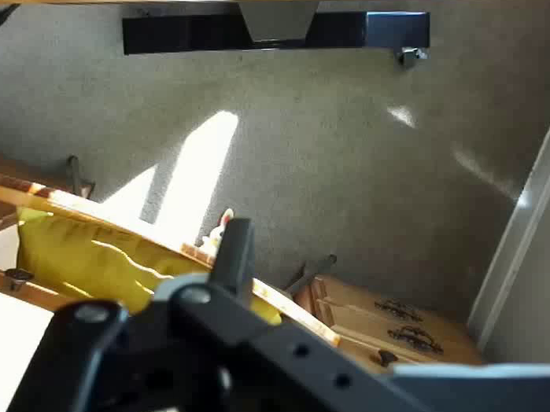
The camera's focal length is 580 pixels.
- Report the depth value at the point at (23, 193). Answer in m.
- 0.524 metres
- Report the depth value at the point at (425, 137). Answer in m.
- 1.297 metres
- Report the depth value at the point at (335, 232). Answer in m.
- 1.342 metres
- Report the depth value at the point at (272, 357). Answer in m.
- 0.091 metres
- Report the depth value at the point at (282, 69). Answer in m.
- 1.276 metres
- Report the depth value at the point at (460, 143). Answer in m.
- 1.298 metres
